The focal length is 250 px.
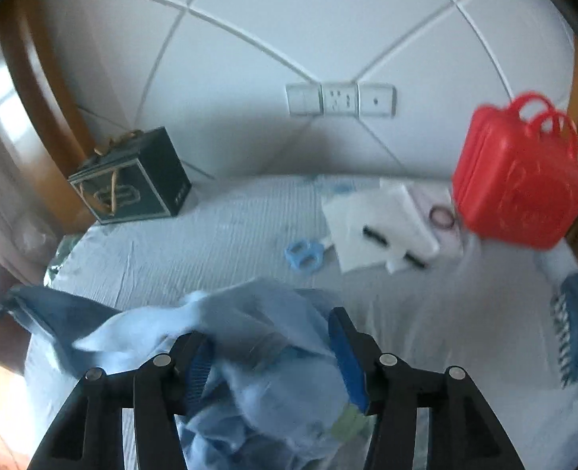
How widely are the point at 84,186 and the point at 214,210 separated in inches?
13.44

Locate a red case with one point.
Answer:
(519,175)

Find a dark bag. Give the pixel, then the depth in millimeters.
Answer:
(134,179), 424 millimeters

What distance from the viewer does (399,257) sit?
38.5 cm

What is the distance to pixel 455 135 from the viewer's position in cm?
51.6

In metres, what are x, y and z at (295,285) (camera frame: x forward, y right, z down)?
(0.378, 0.010, 0.079)

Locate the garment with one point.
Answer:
[256,374]

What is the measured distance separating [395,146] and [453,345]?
504 millimetres

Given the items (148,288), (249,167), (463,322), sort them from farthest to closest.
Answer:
(249,167)
(148,288)
(463,322)

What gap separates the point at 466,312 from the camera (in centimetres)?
30.7

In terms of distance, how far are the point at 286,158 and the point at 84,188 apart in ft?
1.76

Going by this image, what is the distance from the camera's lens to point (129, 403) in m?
0.05

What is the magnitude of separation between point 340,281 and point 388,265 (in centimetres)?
8.7

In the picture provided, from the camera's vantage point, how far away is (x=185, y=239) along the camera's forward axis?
1.536 feet

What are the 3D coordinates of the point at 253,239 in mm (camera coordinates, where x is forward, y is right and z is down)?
(448, -65, 8)

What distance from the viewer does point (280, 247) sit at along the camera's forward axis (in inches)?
16.86

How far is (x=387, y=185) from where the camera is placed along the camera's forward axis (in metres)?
0.50

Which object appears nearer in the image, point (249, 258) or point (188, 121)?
point (249, 258)

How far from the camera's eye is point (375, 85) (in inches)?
18.49

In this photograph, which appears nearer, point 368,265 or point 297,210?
point 368,265
